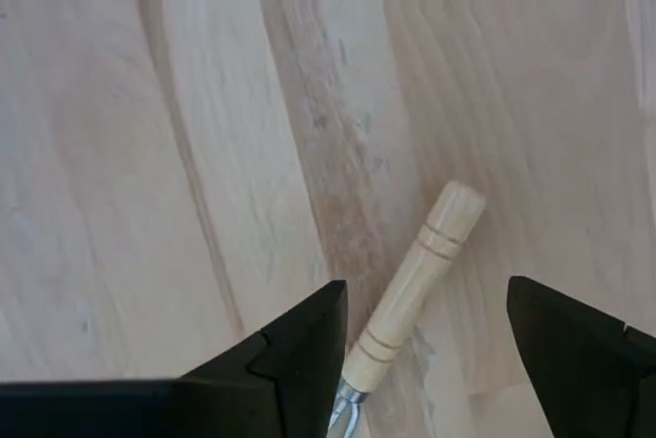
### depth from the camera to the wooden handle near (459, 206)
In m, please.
0.141 m.

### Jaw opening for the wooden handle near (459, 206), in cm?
1.4 cm.

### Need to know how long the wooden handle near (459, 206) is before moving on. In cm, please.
8.9 cm.

